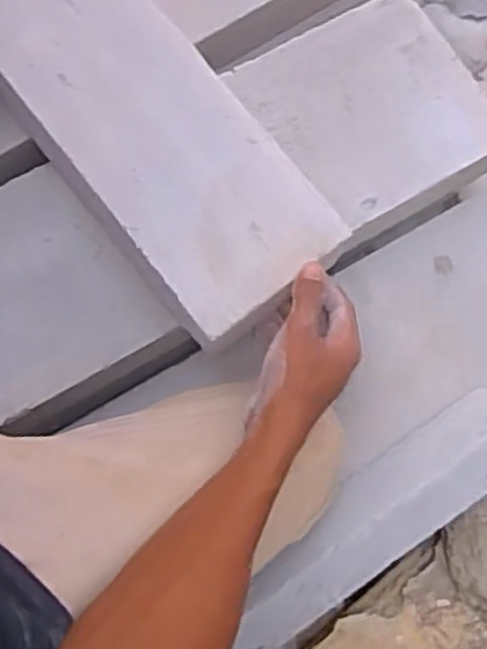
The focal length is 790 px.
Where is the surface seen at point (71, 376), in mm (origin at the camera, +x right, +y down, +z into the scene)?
(-150, 45, 673)

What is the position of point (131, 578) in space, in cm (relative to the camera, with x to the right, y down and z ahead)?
(-6.5, 14.6, 44.9)

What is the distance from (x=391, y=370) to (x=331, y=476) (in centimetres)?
15.2

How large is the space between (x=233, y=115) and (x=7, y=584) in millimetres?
409

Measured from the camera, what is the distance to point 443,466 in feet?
2.31

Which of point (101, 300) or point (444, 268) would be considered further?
point (444, 268)

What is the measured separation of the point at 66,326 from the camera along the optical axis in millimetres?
682

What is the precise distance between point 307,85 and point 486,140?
0.17 meters

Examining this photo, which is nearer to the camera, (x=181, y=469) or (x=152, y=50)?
(x=181, y=469)

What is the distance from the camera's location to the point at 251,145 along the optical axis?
0.66 meters

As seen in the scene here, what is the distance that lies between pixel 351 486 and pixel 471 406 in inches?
5.27

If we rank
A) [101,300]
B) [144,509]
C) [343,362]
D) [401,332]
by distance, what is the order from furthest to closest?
[401,332]
[101,300]
[343,362]
[144,509]

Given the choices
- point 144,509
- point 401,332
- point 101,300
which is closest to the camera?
point 144,509

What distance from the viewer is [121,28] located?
672mm

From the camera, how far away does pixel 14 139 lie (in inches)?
28.32

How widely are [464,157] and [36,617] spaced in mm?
545

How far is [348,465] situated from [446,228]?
0.27m

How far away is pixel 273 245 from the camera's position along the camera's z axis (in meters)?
0.63

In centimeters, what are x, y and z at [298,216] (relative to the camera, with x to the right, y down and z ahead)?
(4.4, -8.8, 64.1)

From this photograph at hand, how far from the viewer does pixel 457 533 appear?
749 mm

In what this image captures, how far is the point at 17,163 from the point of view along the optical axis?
2.356 feet

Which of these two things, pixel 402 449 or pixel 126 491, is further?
pixel 402 449

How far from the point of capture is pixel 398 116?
2.505ft
